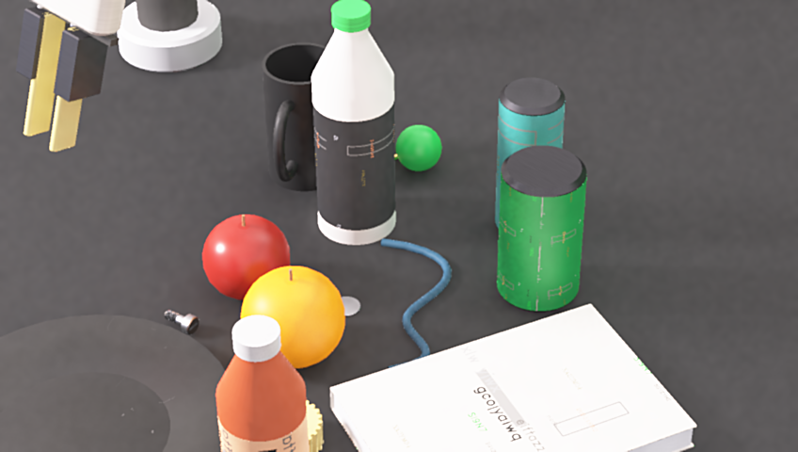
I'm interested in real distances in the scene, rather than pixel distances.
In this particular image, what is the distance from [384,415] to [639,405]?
0.187 m

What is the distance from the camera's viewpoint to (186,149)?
1548 mm

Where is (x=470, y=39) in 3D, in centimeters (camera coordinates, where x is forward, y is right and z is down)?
(169.6, 7.1, -18.6)

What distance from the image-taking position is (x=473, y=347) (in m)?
1.298

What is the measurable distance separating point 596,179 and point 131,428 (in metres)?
0.487

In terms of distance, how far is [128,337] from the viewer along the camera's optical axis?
4.331 ft

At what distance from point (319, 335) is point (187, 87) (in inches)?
17.34

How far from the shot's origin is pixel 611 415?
123.8 centimetres

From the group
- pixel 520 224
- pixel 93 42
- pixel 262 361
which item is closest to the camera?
pixel 262 361

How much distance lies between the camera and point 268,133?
148.0cm

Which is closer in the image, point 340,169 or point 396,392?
point 396,392

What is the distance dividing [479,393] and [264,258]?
208mm

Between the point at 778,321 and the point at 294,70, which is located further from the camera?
the point at 294,70

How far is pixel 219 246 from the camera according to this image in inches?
52.86

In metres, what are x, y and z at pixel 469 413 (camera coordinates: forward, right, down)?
(1.241, 0.051, 0.137)

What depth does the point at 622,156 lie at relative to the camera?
5.029ft

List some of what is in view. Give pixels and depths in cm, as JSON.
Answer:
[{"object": "bolt", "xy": [184, 322], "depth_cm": 133.6}]

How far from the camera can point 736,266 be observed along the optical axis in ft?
4.614
